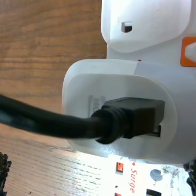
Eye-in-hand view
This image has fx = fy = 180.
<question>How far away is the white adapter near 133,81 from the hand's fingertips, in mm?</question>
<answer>50</answer>
